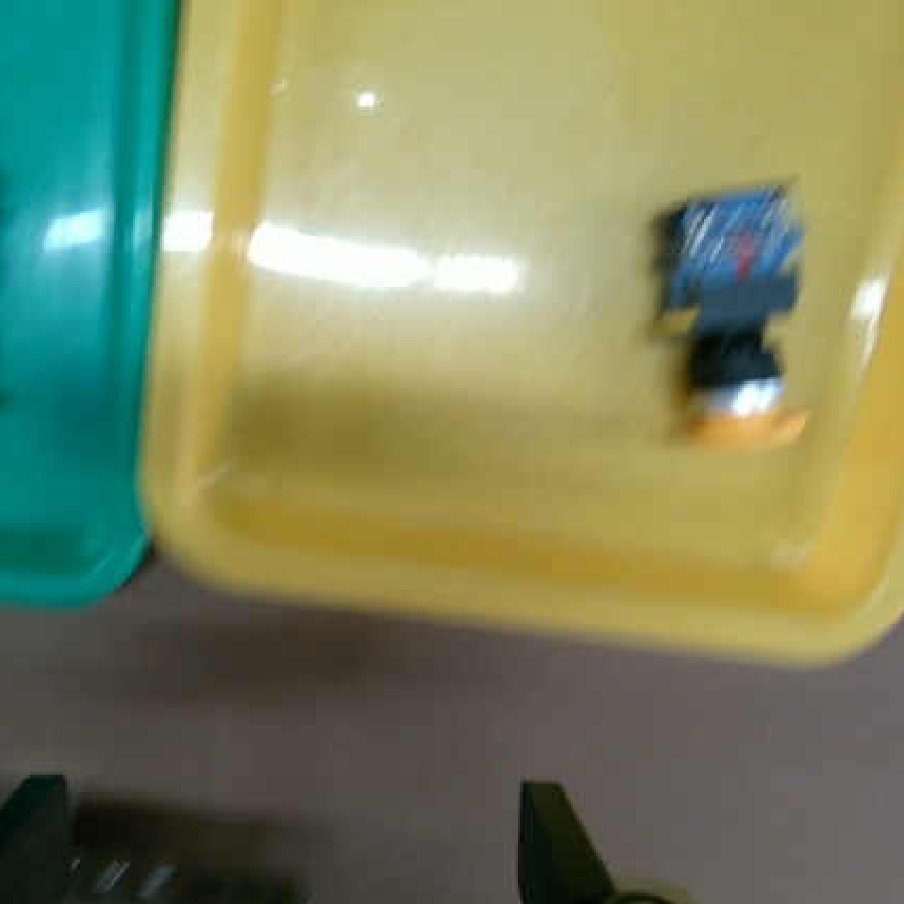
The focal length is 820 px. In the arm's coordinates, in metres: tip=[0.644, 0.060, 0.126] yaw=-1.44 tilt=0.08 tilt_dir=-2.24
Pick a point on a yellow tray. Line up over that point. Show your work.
Yellow tray: at (418, 405)
Where the gripper would land: (301, 610)
Error right in the picture ~ 0.041 m
Error up in the picture ~ 0.074 m
Picture right, in the arm's axes = (cos(yaw), sin(yaw)) = (cos(-1.44), sin(-1.44)) = (0.130, -0.991)
Picture up, in the arm's axes = (-sin(yaw), cos(yaw)) = (0.991, 0.130)
Move = error right * picture right + error up * picture up = 0.041 * (0.130, -0.991) + 0.074 * (0.991, 0.130) = (0.079, -0.031) m
Target = tip + move = (0.644, 0.060) + (0.079, -0.031) = (0.723, 0.029) m
Length of the move = sqrt(0.079**2 + (-0.031)**2) = 0.085 m
Lined up before moving (within 0.02 m)? 0.085 >= 0.02, so no
